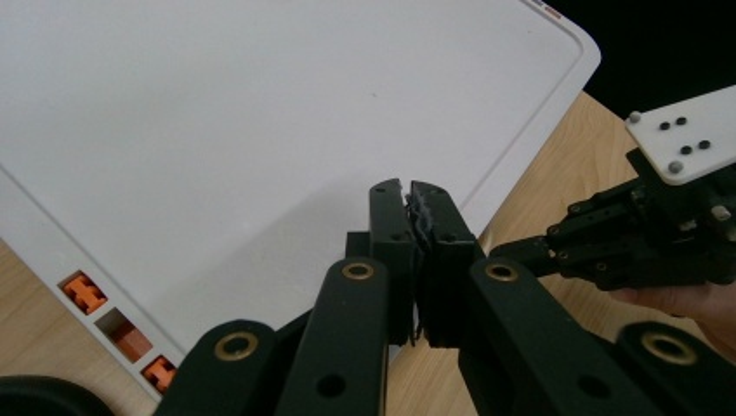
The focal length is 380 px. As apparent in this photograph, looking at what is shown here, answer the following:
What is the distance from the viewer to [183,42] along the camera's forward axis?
13.0cm

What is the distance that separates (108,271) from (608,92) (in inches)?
24.78

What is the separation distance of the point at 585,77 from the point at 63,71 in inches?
8.20

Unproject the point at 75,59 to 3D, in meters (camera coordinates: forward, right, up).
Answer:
(0.116, -0.091, 0.046)

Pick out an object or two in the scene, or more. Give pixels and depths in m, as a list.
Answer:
- white lid [261,130]: 0.120 m

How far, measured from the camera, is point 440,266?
76 millimetres

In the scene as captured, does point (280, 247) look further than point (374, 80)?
No

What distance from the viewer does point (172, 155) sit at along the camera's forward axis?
10.8 centimetres

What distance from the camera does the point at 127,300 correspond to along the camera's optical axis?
0.277 ft

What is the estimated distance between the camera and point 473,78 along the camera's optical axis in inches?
6.33

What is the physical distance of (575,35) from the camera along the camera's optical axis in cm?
19.9

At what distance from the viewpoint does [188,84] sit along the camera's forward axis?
122 mm

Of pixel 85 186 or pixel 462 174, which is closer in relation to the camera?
pixel 85 186

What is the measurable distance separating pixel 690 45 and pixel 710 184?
38.5 centimetres

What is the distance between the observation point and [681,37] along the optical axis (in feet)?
1.47

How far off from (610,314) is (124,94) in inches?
14.81

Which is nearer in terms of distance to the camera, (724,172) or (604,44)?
(724,172)

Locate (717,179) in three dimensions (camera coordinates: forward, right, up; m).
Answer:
(0.179, 0.168, 0.014)
